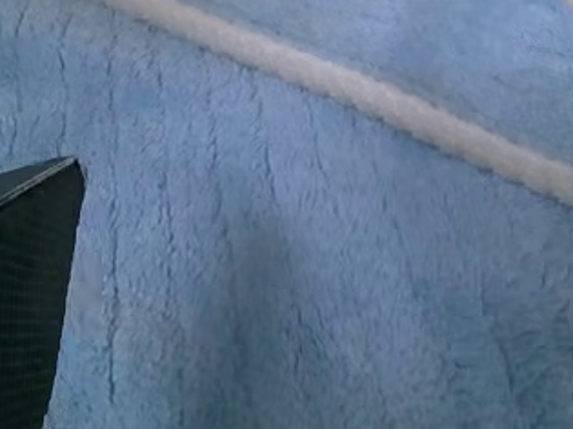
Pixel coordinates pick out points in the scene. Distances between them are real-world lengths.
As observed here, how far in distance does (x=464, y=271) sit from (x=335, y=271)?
0.025 m

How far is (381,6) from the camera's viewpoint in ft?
0.616

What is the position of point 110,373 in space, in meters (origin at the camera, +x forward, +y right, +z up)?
(0.131, -0.031, -0.028)

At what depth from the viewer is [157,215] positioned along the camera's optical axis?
0.150 metres

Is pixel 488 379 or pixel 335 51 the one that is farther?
pixel 335 51

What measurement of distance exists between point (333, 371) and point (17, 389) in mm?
65

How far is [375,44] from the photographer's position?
0.179m

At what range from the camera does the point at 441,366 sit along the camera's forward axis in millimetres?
129

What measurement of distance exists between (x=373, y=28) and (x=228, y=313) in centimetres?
8.7

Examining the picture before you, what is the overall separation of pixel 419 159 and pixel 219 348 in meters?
0.060

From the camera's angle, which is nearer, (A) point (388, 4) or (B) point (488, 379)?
(B) point (488, 379)

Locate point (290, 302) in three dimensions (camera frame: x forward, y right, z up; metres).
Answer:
(0.138, 0.001, -0.016)

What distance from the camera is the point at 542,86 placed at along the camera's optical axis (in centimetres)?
16.9

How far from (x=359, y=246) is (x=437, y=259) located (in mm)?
15

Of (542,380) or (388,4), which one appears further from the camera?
(388,4)

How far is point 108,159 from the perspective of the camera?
159 millimetres

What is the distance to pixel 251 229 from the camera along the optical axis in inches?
5.80

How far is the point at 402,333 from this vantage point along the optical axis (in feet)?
0.438

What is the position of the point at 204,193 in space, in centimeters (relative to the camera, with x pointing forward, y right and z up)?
(15.3, -1.7, 0.5)

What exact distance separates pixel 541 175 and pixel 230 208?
2.60 inches

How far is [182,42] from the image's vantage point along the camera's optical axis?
0.181 metres
